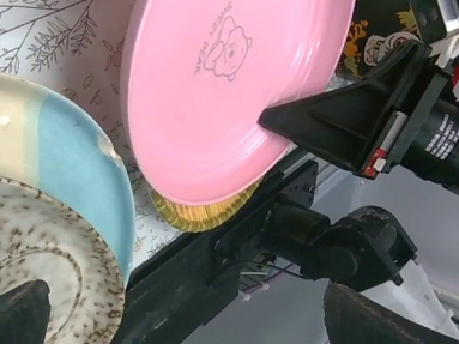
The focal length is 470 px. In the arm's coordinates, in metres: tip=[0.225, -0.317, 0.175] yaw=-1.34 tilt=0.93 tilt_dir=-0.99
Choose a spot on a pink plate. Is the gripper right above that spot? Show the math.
Pink plate: pixel (237, 30)
Going straight down, the gripper lands at: (10, 198)
Gap right in the image ≈ 0.172 m
Gap up in the image ≈ 0.042 m
Image right, in the arm's axes = (cos(yaw), sin(yaw)) = (cos(-1.34), sin(-1.34)) = (0.229, -0.973)
Image up, in the arm's axes = (-sin(yaw), cos(yaw)) = (0.973, 0.229)
Move = gap right × image right + gap up × image up = 0.172 × (0.229, -0.973) + 0.042 × (0.973, 0.229) = (0.080, -0.158) m
Goal = tip + move = (0.225, -0.317) + (0.080, -0.158) = (0.305, -0.475) m
Distance to move = √(0.080² + (-0.158)²) = 0.177 m
Lined up (within 0.02 m)? 0.177 ≥ 0.02, so no
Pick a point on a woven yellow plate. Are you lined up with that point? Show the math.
Woven yellow plate: pixel (189, 218)
Going straight down, the gripper lands at: (10, 198)
Gap right in the image ≈ 0.164 m
Gap up in the image ≈ -0.103 m
Image right, in the arm's axes = (cos(yaw), sin(yaw)) = (cos(-1.34), sin(-1.34)) = (0.229, -0.973)
Image up, in the arm's axes = (-sin(yaw), cos(yaw)) = (0.973, 0.229)
Move = gap right × image right + gap up × image up = 0.164 × (0.229, -0.973) + (-0.103) × (0.973, 0.229) = (-0.063, -0.183) m
Goal = tip + move = (0.225, -0.317) + (-0.063, -0.183) = (0.162, -0.500) m
Distance to move = √((-0.063)² + (-0.183)²) = 0.194 m
Lined up (within 0.02 m)? 0.194 ≥ 0.02, so no
